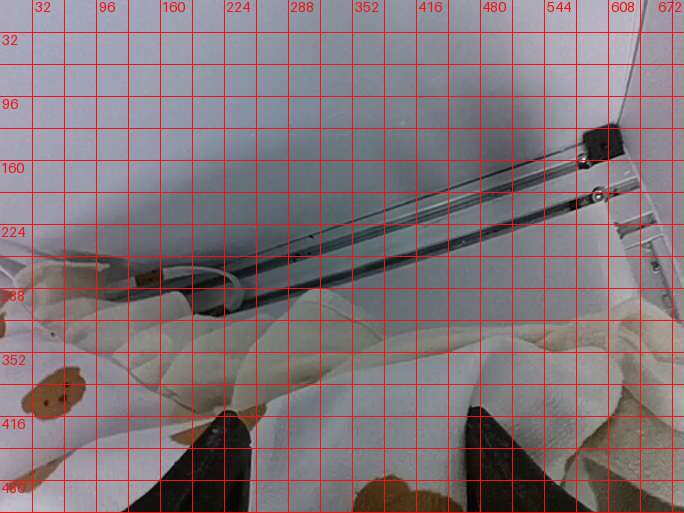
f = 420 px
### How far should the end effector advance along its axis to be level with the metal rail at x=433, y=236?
Approx. 8.2 inches.

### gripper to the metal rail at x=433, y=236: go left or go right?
Right.

